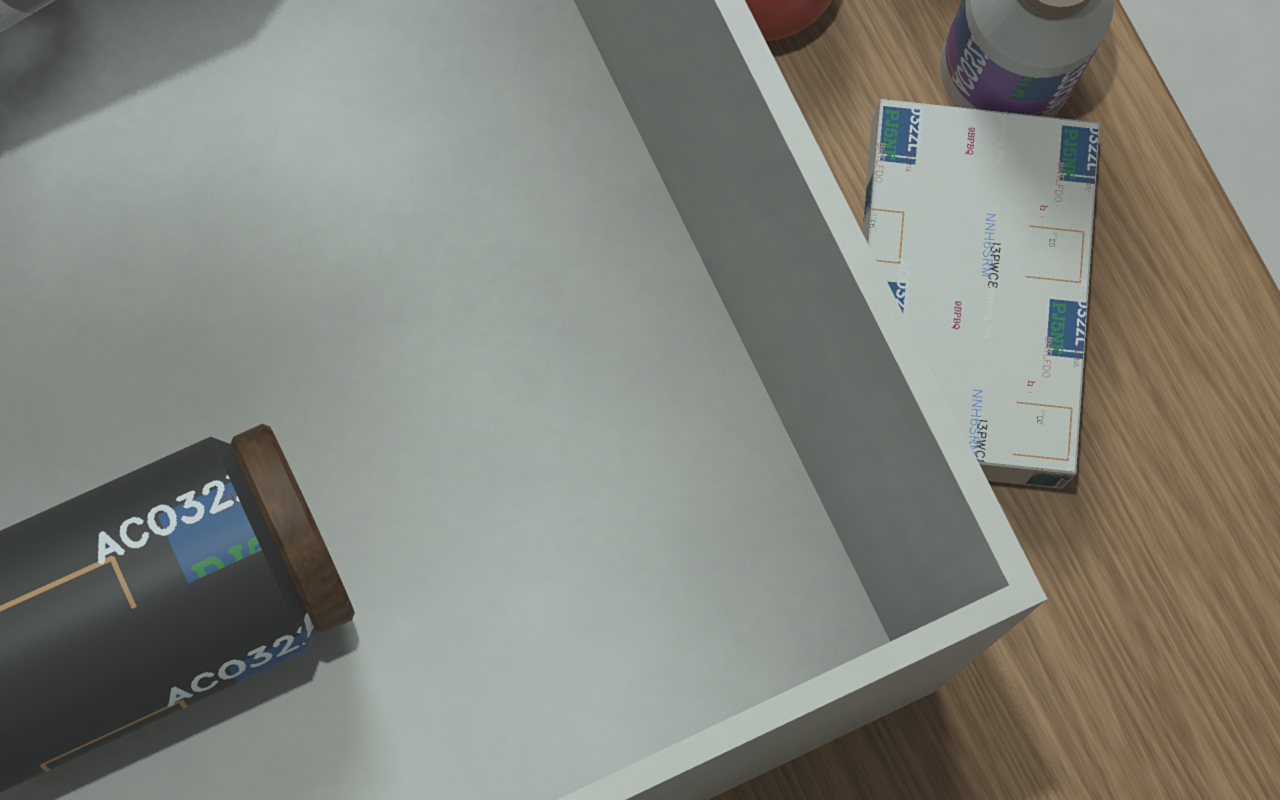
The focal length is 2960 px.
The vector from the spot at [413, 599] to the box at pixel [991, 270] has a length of 9.5 inches.
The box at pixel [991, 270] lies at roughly 42.2 inches from the camera.
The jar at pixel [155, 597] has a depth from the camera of 38.5 inches.
